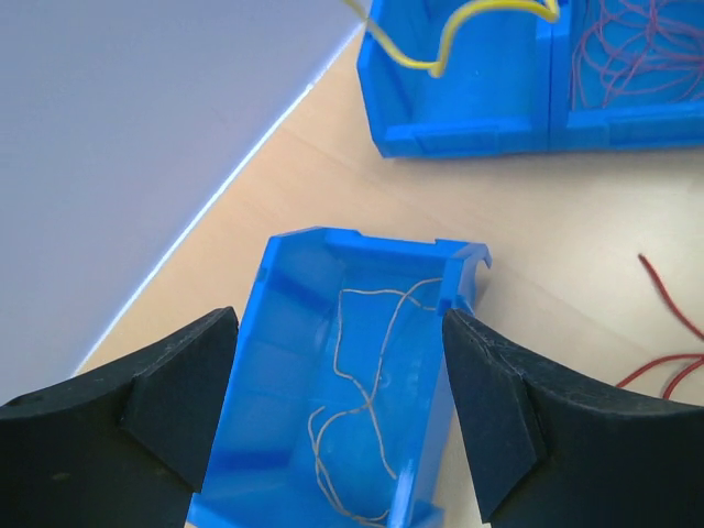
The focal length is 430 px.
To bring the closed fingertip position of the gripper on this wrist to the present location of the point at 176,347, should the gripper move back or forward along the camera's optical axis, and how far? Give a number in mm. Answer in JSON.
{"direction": "back", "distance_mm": 44}

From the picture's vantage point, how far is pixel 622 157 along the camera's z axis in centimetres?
35.8

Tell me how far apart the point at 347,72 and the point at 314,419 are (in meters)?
0.40

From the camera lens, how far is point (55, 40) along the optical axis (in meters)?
0.35

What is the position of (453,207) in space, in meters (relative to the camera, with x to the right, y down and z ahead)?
(0.092, -0.059, 0.404)

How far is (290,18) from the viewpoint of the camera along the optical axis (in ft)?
1.59

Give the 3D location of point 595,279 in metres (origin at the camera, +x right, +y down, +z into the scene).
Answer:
(0.188, 0.008, 0.334)

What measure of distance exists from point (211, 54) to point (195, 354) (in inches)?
16.78

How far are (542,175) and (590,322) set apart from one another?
136 mm

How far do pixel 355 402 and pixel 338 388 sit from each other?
21mm

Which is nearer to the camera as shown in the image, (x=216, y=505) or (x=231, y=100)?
(x=216, y=505)

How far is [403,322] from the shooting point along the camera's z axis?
38.1 cm

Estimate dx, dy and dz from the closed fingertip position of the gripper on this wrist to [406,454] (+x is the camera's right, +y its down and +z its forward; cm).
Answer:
(3.4, 8.7, 9.0)

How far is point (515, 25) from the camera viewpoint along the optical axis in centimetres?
44.3

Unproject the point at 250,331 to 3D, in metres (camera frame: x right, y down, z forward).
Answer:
(-0.076, 0.044, 0.310)

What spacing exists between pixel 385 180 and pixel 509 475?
1.248 feet

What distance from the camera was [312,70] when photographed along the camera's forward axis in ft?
1.77

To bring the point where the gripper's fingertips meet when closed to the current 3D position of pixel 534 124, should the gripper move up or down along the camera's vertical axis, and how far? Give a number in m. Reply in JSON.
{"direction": "up", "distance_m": 0.131}

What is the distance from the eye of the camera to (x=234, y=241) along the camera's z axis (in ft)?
1.63

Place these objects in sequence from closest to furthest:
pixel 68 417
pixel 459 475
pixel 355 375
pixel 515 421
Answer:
pixel 68 417, pixel 515 421, pixel 459 475, pixel 355 375

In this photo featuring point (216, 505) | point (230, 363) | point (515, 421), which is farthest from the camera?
point (216, 505)

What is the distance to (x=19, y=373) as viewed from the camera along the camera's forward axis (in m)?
0.48

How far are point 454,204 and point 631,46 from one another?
0.686ft

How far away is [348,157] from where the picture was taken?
1.556 ft

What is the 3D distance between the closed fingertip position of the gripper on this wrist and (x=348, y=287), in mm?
264

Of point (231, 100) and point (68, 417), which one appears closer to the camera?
point (68, 417)

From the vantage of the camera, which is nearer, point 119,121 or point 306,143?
point 119,121
